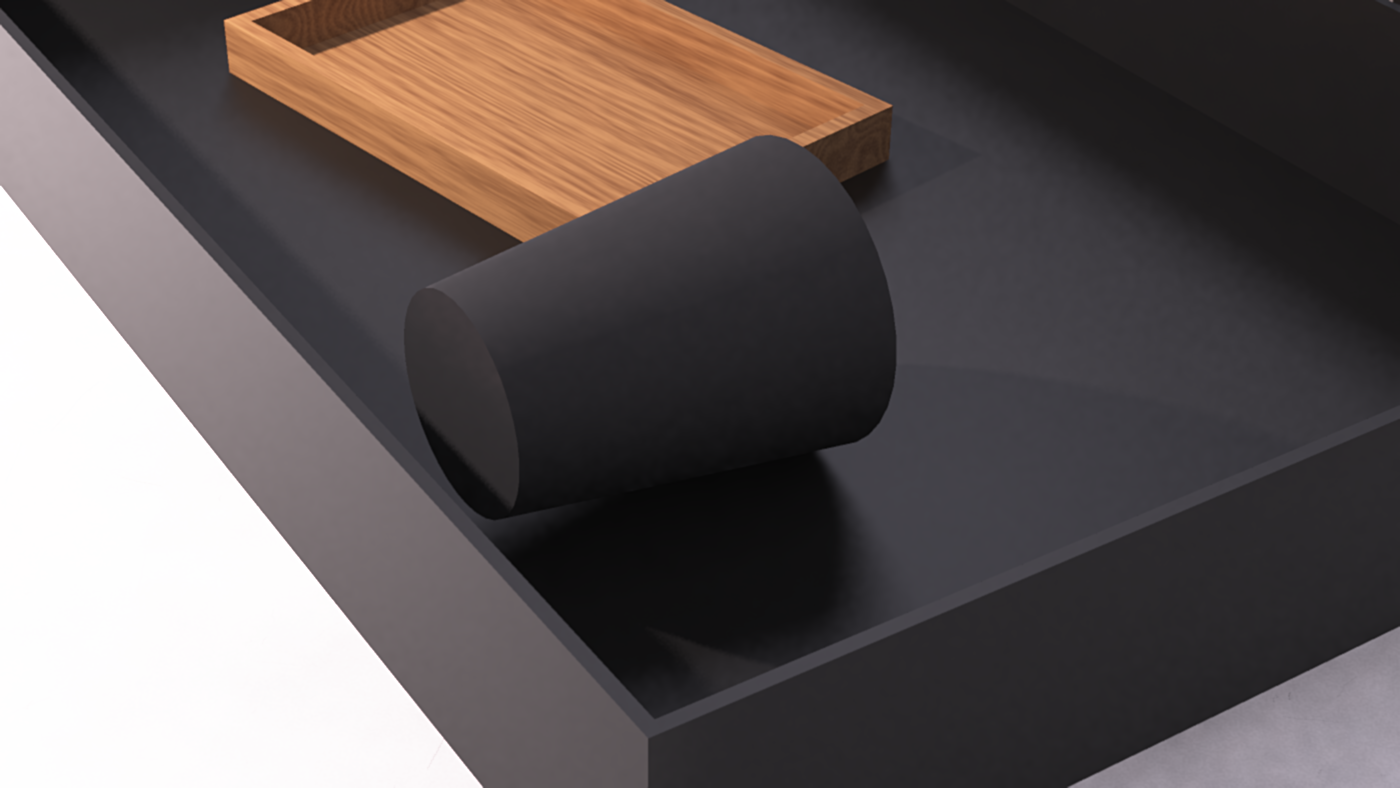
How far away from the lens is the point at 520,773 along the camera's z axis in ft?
1.75

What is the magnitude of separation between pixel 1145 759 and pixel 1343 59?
12.54 inches

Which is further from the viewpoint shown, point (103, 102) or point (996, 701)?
point (103, 102)

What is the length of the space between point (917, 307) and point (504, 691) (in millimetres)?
260

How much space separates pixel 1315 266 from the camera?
0.77 metres

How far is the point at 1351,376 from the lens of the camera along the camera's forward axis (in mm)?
711

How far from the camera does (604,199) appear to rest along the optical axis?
31.06 inches

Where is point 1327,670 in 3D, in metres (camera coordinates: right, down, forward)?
(0.164, 0.072, 0.601)

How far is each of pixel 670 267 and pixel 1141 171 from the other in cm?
27.6

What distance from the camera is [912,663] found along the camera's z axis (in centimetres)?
50.3

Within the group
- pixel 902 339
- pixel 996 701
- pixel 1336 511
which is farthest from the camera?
pixel 902 339

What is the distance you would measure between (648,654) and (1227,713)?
149mm

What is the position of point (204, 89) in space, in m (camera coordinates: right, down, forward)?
(-0.185, -0.113, 0.859)

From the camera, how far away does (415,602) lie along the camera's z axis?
562 millimetres

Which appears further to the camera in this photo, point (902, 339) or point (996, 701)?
point (902, 339)

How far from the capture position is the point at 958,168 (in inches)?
32.20

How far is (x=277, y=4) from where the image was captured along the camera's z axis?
34.30 inches

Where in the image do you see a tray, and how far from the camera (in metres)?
(544, 96), 0.852 metres
